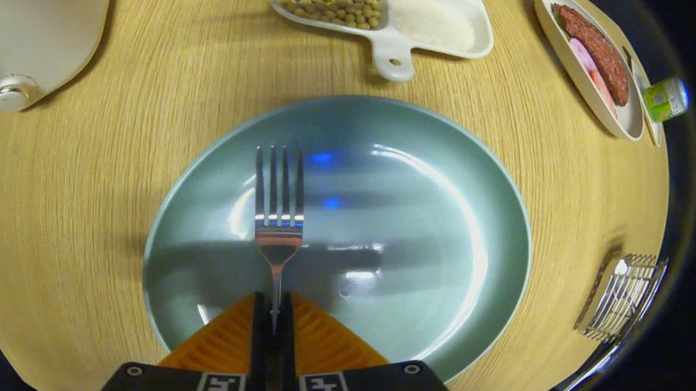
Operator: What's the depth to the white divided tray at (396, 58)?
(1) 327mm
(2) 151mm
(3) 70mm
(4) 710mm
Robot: 2
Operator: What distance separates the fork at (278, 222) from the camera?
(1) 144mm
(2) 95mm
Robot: 1
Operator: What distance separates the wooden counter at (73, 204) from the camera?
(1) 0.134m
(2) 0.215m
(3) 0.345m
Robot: 1
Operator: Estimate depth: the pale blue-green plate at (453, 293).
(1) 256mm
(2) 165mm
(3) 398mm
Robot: 2
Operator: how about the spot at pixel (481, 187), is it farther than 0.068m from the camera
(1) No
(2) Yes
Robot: 2
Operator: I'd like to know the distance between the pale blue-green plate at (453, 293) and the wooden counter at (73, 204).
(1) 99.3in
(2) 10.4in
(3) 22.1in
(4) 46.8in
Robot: 2
